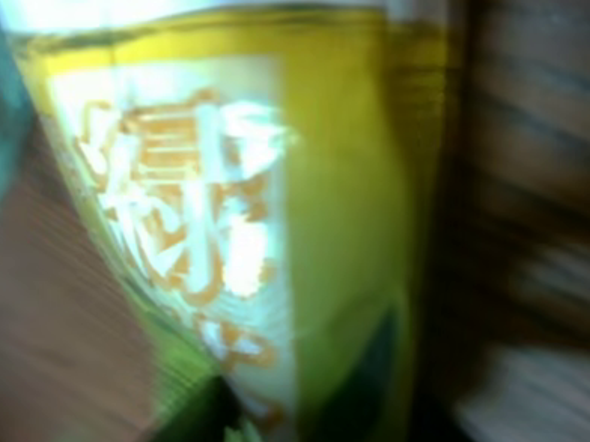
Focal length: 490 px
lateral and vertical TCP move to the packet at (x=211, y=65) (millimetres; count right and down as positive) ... [-13, -63]
